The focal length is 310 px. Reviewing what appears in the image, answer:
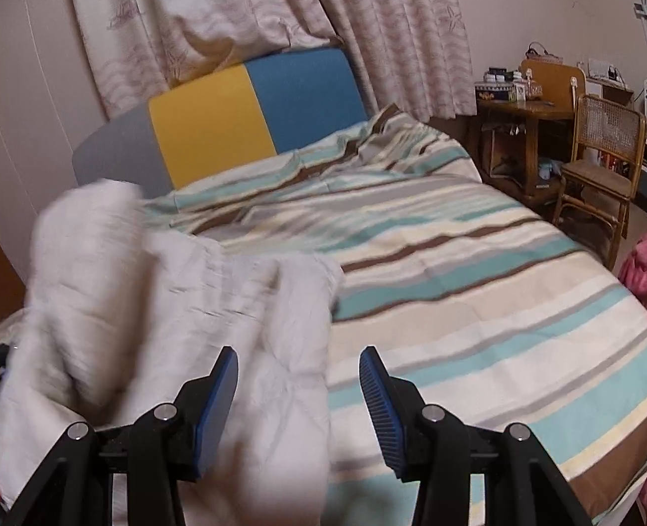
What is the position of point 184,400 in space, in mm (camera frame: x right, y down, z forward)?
(-43, 43, 82)

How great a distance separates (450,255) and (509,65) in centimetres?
190.1

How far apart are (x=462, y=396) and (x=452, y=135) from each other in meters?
1.608

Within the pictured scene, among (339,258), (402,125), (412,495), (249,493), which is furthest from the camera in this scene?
(402,125)

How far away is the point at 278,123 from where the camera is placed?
1013 millimetres

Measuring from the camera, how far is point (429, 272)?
1.136 feet

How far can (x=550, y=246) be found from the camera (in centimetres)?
33.5

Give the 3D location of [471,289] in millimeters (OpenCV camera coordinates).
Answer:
(164, 27, 309)

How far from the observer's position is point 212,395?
0.086 meters

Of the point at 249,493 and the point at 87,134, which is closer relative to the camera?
the point at 249,493

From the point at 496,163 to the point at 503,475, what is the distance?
175.4 centimetres

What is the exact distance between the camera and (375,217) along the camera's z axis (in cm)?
43.6

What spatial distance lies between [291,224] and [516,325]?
1.157 feet

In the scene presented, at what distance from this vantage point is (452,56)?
3.649ft

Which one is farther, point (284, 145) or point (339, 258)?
point (284, 145)

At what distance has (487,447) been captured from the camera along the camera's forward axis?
6.6 centimetres

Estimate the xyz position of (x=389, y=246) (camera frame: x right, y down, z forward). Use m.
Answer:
(0.088, -0.022, 0.403)

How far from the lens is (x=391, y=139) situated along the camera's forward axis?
0.898m

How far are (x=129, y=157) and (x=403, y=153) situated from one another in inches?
36.72

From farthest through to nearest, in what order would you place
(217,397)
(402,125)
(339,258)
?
(402,125) → (339,258) → (217,397)

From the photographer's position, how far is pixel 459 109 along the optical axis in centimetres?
127.1

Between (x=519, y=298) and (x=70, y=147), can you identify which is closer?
(x=519, y=298)

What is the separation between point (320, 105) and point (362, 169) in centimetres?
39.4
